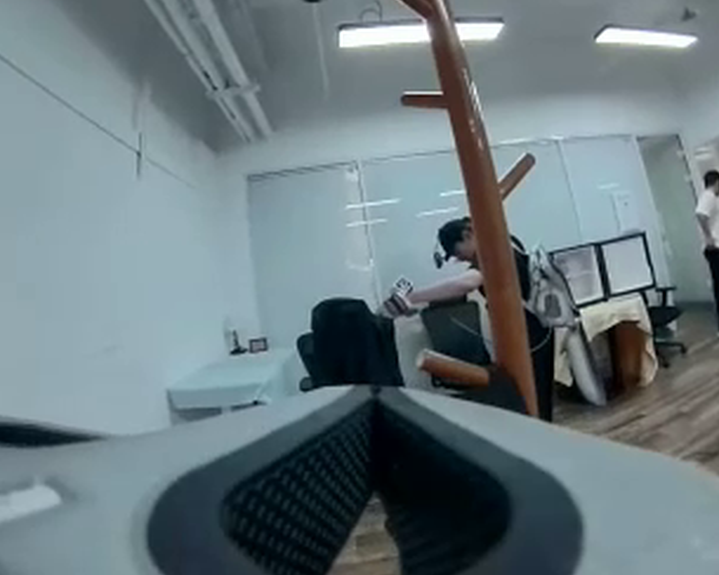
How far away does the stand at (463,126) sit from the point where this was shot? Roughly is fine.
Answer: 0.3 m
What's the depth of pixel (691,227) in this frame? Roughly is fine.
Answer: 3.3 m
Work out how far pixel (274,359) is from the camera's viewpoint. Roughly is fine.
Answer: 2.6 m
